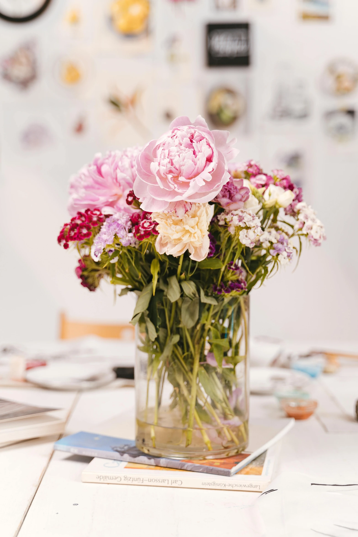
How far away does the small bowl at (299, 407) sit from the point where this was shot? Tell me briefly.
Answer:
Depth: 1.201 m.
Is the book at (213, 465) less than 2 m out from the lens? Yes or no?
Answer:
yes
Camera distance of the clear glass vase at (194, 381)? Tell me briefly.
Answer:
0.969 m, roughly.
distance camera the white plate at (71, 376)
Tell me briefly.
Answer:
About 1.425 m.
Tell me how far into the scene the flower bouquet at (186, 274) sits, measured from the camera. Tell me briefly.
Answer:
The camera is 0.960 m from the flower bouquet at (186, 274).
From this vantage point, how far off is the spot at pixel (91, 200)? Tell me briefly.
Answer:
Roughly 0.980 m.
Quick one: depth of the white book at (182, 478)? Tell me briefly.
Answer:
0.926 m.
